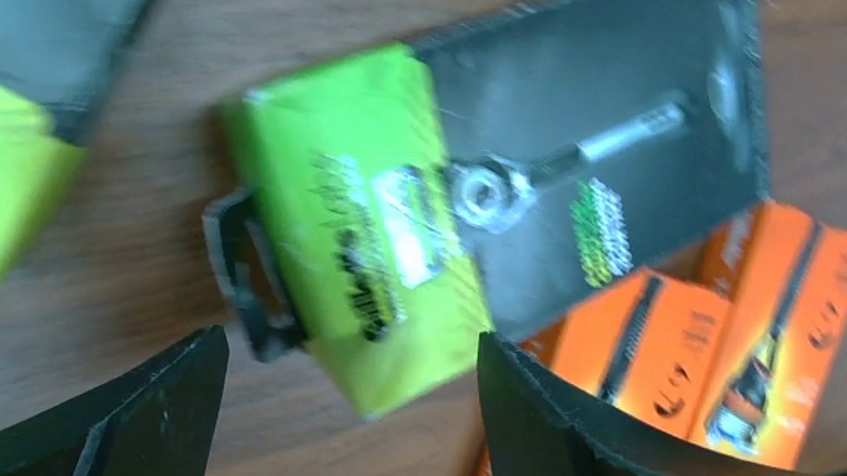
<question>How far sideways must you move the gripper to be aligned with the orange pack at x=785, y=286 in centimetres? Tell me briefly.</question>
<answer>Should be 21.5 centimetres to the right.</answer>
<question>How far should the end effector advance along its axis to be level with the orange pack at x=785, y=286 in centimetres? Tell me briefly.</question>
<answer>About 9.7 centimetres.</answer>
